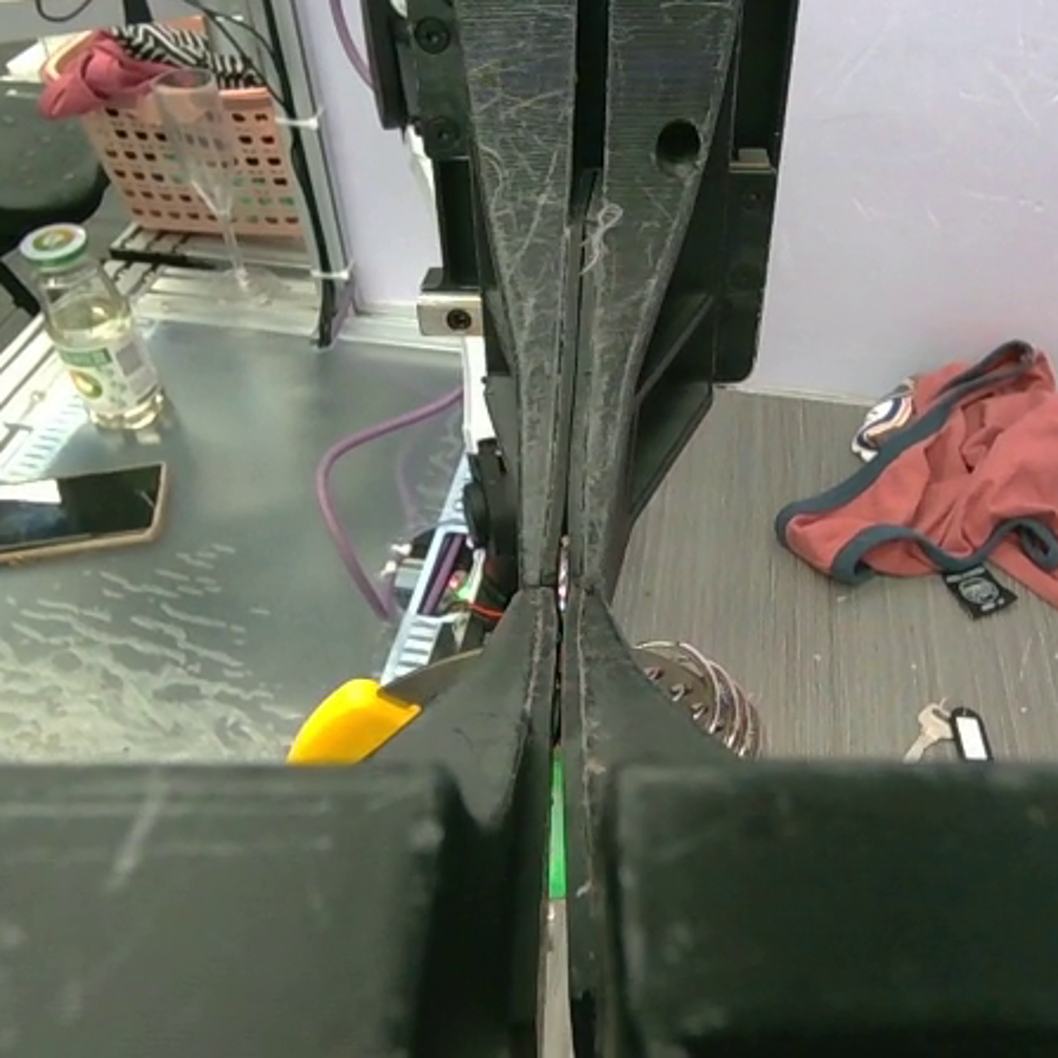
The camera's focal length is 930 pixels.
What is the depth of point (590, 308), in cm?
15.5
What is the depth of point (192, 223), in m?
0.98
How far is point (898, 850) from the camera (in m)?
0.03
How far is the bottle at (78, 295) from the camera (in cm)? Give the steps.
Physical size ≈ 17.2 cm
Edge pixels: (47, 225), (136, 426)
Size in pixels = √((136 − 47)² + (426 − 225)²) = 220 px
Distance = focal length × physical size ÷ size in pixels = 930 × 17.2 ÷ 220 = 72.7 cm
